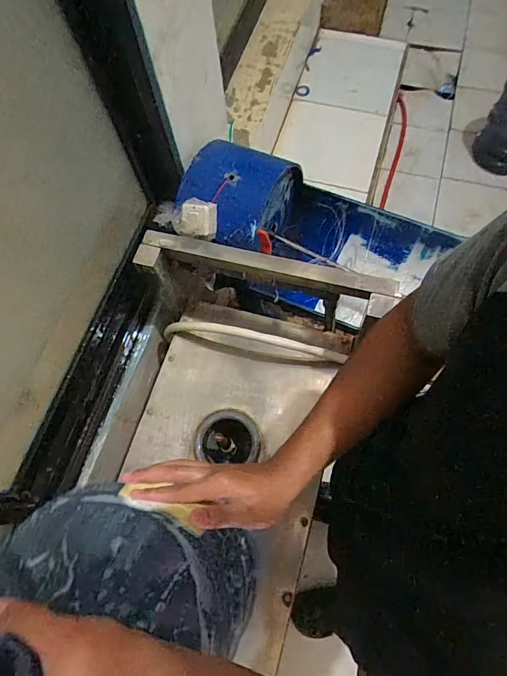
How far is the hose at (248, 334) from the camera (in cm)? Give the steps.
Edges: (166, 328), (347, 355)
Actual size: about 36.7 cm
Size in the image = sqrt((347 - 166)^2 + (355 - 328)^2) = 183 px
Focal length: about 410 px
Distance = focal length * actual size / size in the image = 410 * 36.7 / 183 = 82.2 cm
